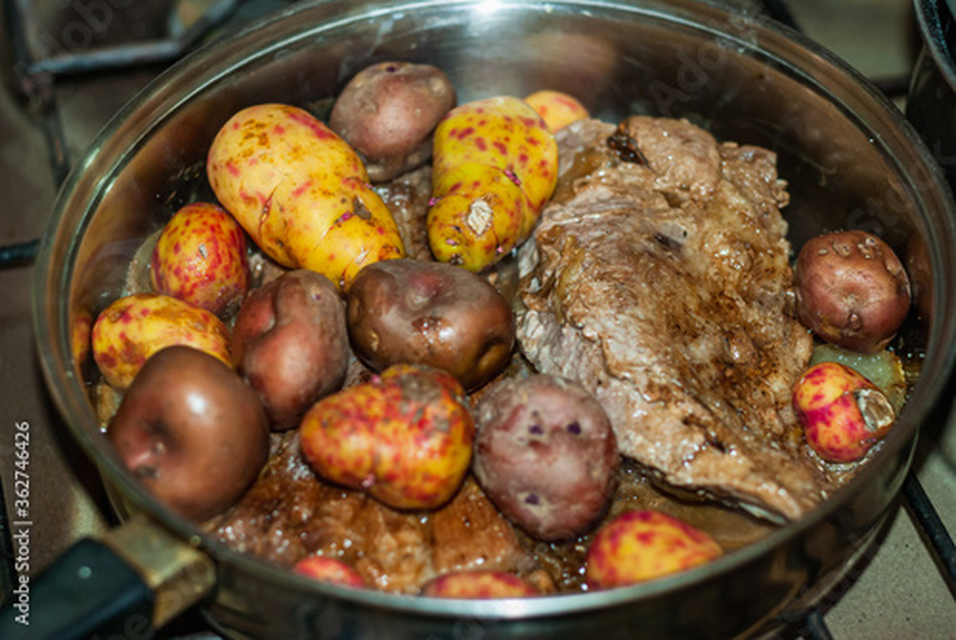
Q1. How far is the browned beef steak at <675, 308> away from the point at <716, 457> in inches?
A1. 2.2 in.

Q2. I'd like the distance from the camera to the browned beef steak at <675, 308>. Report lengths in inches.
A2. 18.4 in.

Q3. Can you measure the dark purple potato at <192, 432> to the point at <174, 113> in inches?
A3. 5.1 in.

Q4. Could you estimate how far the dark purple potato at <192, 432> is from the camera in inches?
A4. 16.2 in.

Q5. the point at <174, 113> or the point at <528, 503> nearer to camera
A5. The point at <528, 503>.

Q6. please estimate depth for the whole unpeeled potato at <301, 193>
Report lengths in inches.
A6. 18.5 in.

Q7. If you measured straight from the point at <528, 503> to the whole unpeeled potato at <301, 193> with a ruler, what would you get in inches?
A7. 5.0 in.

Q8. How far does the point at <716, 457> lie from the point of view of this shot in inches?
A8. 17.3 in.

